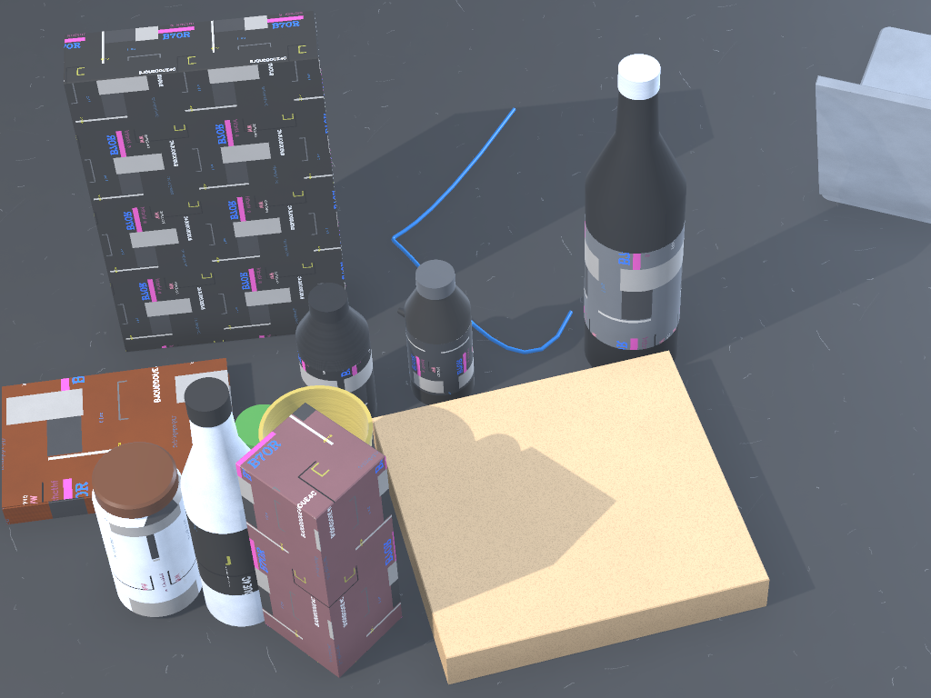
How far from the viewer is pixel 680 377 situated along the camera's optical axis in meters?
1.723

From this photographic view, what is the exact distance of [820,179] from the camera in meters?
1.859

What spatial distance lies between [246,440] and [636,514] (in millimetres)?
303

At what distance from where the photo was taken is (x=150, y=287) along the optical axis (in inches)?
69.01

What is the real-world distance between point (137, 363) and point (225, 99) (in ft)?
0.932

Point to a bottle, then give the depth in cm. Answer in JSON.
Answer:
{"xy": [335, 345], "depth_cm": 166.8}

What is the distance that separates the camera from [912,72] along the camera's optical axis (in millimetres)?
1977

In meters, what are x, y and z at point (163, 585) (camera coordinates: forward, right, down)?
(1.600, -0.219, 0.172)

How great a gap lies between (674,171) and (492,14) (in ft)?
1.622

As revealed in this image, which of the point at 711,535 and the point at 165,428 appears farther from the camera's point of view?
the point at 165,428

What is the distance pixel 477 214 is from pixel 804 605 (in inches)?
18.73

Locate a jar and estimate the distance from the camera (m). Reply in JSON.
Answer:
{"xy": [145, 529], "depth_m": 1.547}

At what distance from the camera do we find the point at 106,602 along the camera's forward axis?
1645 millimetres

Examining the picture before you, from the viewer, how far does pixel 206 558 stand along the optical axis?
1.570 meters

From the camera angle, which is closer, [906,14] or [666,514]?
[666,514]

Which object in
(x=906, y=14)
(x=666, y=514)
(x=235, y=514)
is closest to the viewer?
(x=235, y=514)

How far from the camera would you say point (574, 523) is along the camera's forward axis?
1.633 meters

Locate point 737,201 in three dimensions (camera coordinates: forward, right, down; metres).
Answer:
(1.896, 0.234, -0.127)

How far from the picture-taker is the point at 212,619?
5.351ft
